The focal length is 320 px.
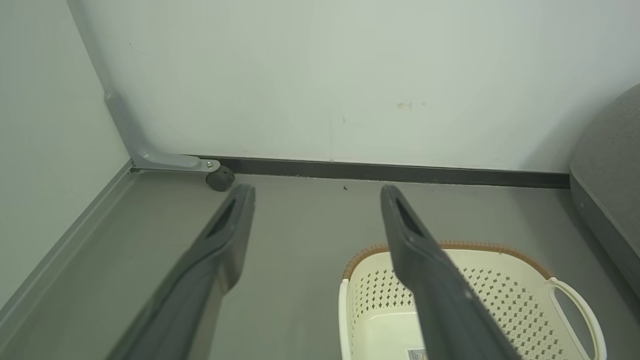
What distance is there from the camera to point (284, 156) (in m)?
0.771

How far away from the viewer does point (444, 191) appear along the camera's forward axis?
76.8 centimetres

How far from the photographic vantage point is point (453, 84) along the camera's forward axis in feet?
2.073

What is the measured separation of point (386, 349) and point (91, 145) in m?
0.665

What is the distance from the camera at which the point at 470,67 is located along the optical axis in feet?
1.996

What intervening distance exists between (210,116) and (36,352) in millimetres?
526

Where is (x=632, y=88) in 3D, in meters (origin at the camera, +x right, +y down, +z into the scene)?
(0.575, -0.168, 0.561)

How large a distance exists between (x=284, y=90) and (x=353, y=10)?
202 millimetres

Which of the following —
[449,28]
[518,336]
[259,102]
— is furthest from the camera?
[259,102]

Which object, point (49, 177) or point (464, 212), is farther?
point (464, 212)

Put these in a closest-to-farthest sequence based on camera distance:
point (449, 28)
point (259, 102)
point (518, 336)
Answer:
1. point (518, 336)
2. point (449, 28)
3. point (259, 102)

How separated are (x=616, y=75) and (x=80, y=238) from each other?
1102 mm

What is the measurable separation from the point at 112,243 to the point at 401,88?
2.211ft

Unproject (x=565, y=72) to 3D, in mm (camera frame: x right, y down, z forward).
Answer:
(474, -208, 599)

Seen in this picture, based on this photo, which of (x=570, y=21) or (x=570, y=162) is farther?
(x=570, y=162)

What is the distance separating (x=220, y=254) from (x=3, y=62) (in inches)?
23.35

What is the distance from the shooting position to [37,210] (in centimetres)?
50.5

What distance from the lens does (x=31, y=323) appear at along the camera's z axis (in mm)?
505

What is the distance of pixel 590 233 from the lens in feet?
2.194

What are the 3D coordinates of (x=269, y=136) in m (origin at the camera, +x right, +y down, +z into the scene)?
(-0.114, -0.101, 0.735)

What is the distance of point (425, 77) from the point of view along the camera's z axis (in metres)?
0.627

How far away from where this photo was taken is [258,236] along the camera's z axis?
65.9cm

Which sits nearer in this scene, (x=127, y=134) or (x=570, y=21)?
(x=570, y=21)
